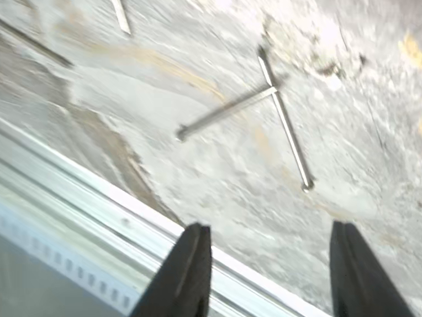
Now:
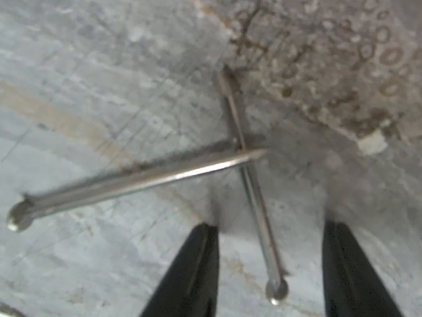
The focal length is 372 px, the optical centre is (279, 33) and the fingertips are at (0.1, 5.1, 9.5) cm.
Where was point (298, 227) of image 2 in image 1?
[312, 140]
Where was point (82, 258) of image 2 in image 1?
[208, 170]
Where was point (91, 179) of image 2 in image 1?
[210, 113]
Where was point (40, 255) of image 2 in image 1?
[187, 168]
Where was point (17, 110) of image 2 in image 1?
[181, 77]
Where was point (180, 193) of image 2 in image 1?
[251, 120]
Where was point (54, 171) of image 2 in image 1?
[195, 110]
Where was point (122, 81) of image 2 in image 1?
[221, 58]
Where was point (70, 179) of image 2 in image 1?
[201, 114]
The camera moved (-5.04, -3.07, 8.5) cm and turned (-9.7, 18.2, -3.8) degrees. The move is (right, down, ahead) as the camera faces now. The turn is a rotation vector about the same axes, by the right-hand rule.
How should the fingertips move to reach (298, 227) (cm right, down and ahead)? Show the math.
In image 1: (312, 140)
Lens distortion: small
Corrected for the turn = (312, 140) rotated by (9.7, -18.2, 3.8) degrees = (188, 74)
Disparity in y = 74 - 227 = -153 px
Pixels from centre = 74 - 33 = 41 px
Depth = (focal length * move down - pixels from centre * move ahead) / disparity = (372 * (-3.07) - 41 * 8.5) / (-153) = (-1142.04 - 348.5) / (-153) = -1490.54 / (-153) = 9.7 cm
Right of the camera ~ 0.5 cm
Down from the camera ~ 4.7 cm
Offset = (right, down, depth) - fingertips = (0.5, 4.7, 9.7) - (0.1, 5.1, 9.5) = (0.4, -0.4, 0.2) cm
Is that point where the fingertips would close? yes
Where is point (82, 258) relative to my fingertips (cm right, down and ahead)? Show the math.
In image 1: (208, 170)
Lens distortion: small
Corrected for the turn = (208, 170) rotated by (9.7, -18.2, 3.8) degrees = (72, 104)
Disparity in y = 104 - 258 = -154 px
Pixels from centre = 104 - 33 = 71 px
Depth = (focal length * move down - pixels from centre * move ahead) / disparity = (372 * (-3.07) - 71 * 8.5) / (-154) = (-1142.04 - 603.5) / (-154) = -1745.54 / (-154) = 11.3 cm
Right of the camera ~ -6.0 cm
Down from the camera ~ 6.4 cm
Offset = (right, down, depth) - fingertips = (-6.0, 6.4, 11.3) - (0.1, 5.1, 9.5) = (-6.1, 1.3, 1.8) cm
Is that point where the fingertips would close? no
